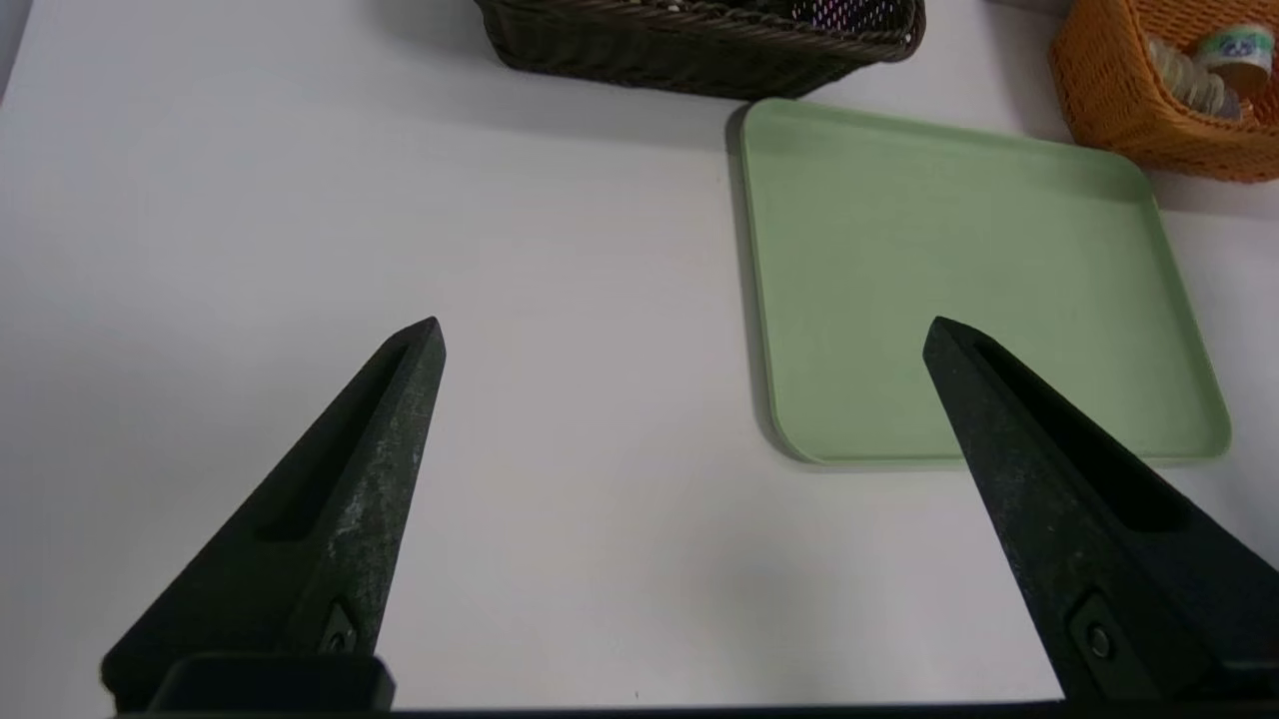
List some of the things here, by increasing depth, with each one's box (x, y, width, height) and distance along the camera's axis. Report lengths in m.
- dark brown wicker basket: [476, 0, 449, 100], 0.396 m
- green tray: [741, 100, 489, 365], 0.461 m
- orange wicker basket: [1051, 0, 228, 183], 0.508 m
- clear plastic bottle: [1146, 35, 95, 85], 0.528 m

